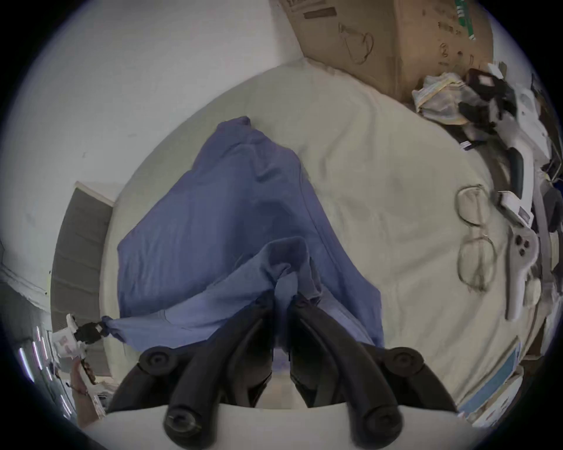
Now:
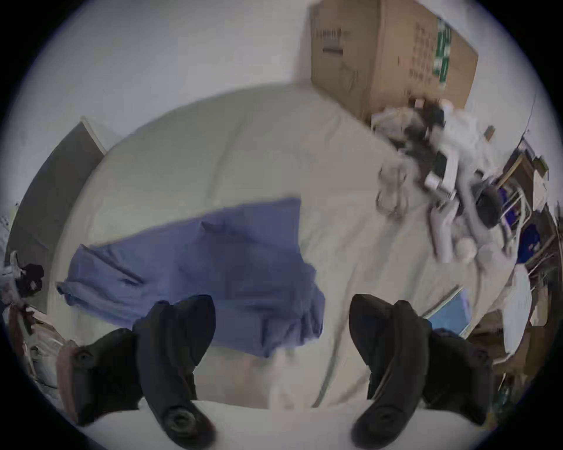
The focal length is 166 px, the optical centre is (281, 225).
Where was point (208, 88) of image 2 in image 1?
[187, 108]
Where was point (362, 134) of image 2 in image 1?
[411, 126]
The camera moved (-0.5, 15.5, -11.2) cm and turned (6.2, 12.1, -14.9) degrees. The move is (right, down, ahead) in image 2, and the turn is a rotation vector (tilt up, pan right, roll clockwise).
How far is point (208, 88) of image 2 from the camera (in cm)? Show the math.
Same point in image 1: (187, 108)
Lens distortion: too large to triangulate
Depth by eye ~ 66.0 cm
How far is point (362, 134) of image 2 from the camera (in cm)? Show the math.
Same point in image 1: (411, 126)
Lens distortion: too large to triangulate
Depth by eye ~ 37.2 cm
